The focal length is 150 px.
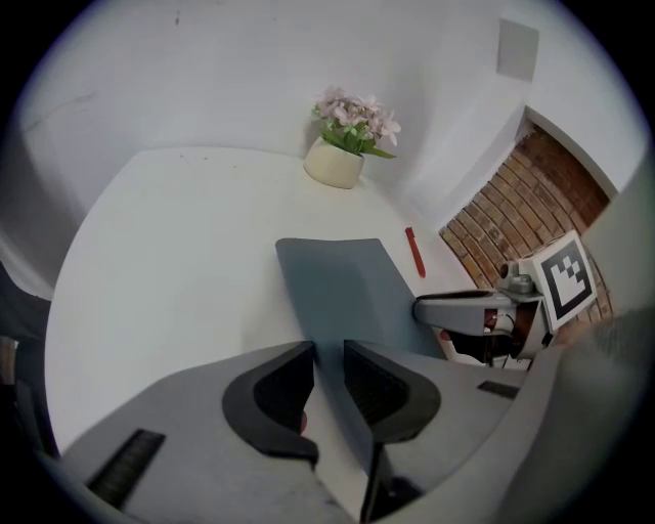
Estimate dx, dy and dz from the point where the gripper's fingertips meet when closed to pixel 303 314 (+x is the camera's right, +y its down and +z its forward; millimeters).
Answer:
(-30, -9, 14)

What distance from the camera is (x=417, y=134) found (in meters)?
0.404

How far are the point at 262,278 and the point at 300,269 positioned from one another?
3.7cm

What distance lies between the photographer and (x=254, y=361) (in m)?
0.066

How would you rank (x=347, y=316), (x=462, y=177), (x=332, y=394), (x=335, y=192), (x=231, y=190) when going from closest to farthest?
1. (x=332, y=394)
2. (x=347, y=316)
3. (x=231, y=190)
4. (x=335, y=192)
5. (x=462, y=177)

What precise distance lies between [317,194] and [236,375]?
0.280 metres

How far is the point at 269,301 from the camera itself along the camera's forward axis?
12.6 centimetres

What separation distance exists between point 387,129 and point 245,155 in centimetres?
28.8

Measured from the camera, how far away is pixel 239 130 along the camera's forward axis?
0.808 feet

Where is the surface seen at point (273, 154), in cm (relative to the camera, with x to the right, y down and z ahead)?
(-13.7, -26.4, 31.8)

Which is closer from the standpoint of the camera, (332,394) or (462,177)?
(332,394)

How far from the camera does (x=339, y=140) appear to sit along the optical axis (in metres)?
0.251

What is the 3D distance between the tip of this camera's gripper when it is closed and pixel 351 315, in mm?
33

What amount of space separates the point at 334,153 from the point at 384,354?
32.5 cm

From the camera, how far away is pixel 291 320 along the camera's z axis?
0.124m

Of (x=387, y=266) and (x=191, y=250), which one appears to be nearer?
(x=191, y=250)

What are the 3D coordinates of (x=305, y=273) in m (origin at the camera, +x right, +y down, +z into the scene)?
(-0.024, 0.011, 0.147)

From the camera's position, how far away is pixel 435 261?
325mm

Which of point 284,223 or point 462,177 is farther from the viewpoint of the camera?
point 462,177

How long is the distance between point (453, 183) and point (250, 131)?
2.384 feet

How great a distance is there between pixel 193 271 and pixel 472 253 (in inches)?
38.30

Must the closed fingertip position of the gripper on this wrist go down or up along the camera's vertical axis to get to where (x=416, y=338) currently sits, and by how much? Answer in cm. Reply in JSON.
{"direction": "down", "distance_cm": 3.5}

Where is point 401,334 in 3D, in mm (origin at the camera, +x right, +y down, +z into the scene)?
(77, 78, 148)

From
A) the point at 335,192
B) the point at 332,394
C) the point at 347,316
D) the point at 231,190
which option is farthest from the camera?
the point at 335,192

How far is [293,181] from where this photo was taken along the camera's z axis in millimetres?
266

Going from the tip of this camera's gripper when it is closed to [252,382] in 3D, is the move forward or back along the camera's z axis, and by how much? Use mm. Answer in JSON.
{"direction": "back", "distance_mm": 62}

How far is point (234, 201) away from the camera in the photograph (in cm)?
17.7
